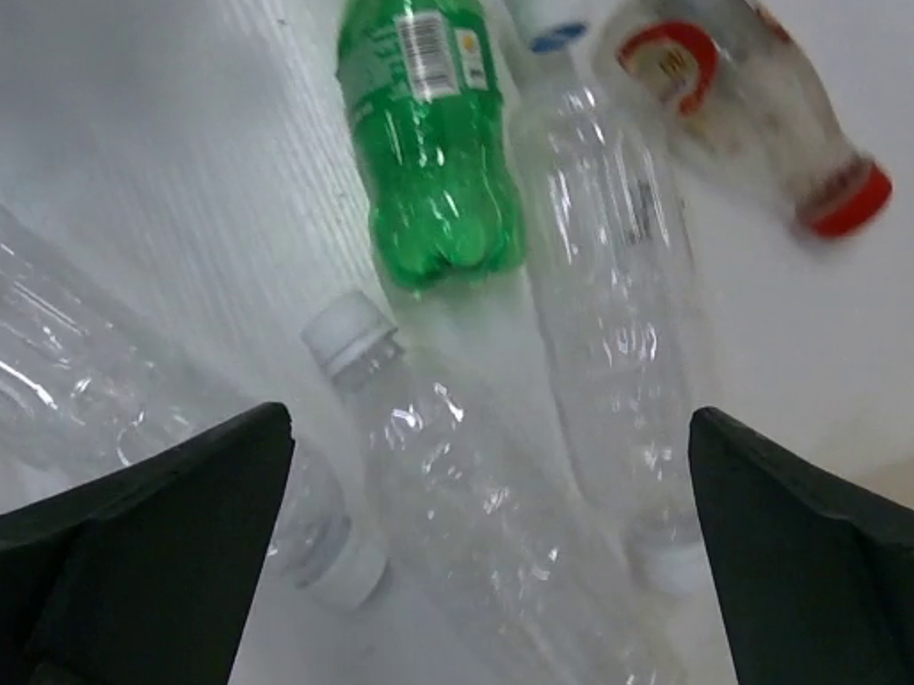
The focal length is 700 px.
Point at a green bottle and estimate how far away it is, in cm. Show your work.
Location: (416, 77)
Edges: (348, 107), (494, 77)
Size in pixels = √((494 − 348)² + (107 − 77)²) = 149 px
True size ≈ 5.7 cm
Distance = focal length × true size ÷ size in pixels = 700 × 5.7 ÷ 149 = 26.8 cm
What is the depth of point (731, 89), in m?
0.292
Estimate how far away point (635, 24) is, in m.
0.293
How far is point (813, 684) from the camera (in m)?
0.087
